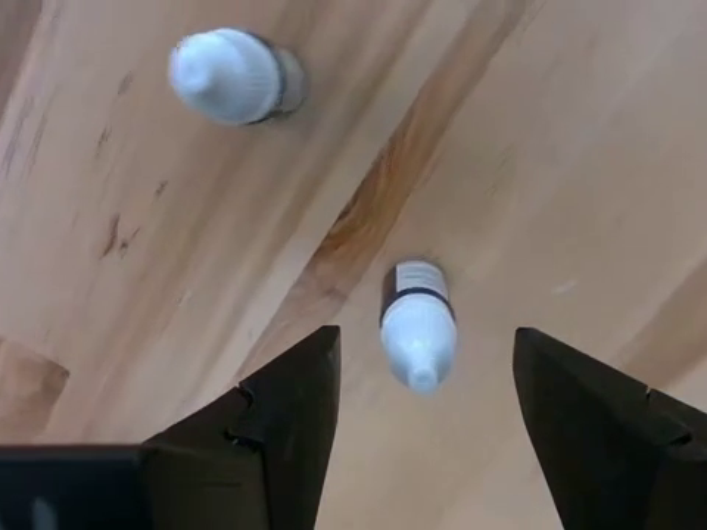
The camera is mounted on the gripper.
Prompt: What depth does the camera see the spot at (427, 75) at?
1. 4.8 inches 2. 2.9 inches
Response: 1

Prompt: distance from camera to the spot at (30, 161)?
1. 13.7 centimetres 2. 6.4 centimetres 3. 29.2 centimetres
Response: 1

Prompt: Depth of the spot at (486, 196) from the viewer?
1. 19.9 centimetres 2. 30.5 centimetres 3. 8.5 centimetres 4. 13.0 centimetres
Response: 4

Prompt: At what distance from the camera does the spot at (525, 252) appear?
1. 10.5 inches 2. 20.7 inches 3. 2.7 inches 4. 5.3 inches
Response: 4

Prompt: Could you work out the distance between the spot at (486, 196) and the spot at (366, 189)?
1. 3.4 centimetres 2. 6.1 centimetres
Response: 1

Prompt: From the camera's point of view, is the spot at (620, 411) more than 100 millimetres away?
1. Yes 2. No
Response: 2

